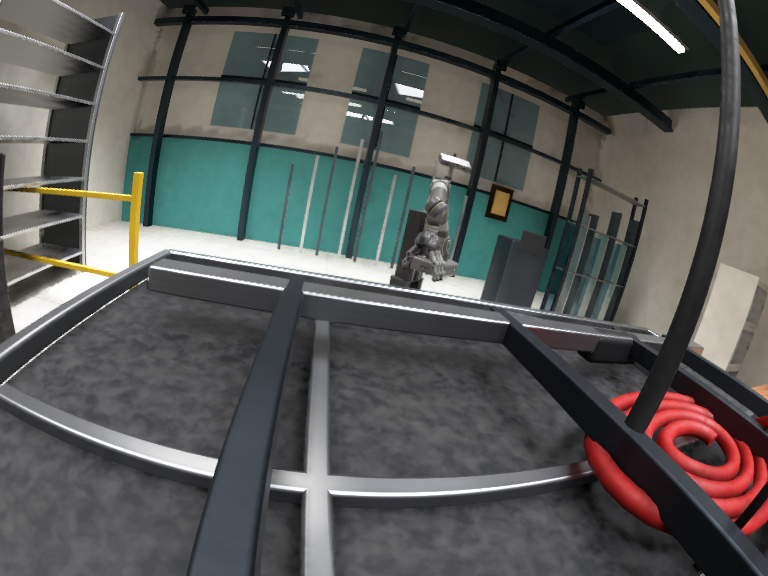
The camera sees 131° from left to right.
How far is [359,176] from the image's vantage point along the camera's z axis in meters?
6.324

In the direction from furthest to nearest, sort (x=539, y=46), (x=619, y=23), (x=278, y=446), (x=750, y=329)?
(x=539, y=46) > (x=619, y=23) > (x=750, y=329) > (x=278, y=446)

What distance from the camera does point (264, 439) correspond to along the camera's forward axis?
0.363 meters

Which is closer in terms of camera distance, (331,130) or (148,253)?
(148,253)

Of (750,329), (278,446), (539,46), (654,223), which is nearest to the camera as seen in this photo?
(278,446)

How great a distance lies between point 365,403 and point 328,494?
1.148 ft

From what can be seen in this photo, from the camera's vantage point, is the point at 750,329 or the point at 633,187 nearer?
the point at 750,329

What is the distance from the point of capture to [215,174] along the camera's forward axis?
230.68 inches

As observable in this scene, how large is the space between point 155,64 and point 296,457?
8.304 metres

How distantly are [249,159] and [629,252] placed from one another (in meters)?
7.135

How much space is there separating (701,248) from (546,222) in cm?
773.1

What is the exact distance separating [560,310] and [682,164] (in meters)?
4.195

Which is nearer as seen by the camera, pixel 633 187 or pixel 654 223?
pixel 654 223

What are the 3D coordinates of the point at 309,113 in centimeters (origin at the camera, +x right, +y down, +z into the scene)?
(-147.8, -346.3, 594.1)

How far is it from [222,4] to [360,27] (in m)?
3.030

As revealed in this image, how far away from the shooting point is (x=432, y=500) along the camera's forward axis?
50.3cm

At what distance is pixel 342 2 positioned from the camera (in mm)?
4626

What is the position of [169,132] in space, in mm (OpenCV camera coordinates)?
(-4516, -3274, 5540)

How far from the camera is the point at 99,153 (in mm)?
4401

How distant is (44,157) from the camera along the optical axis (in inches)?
94.39

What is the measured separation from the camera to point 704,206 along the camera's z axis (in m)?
4.020

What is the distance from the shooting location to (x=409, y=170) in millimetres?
6402

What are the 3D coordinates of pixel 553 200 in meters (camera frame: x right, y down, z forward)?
(3.943, -2.035, 6.955)
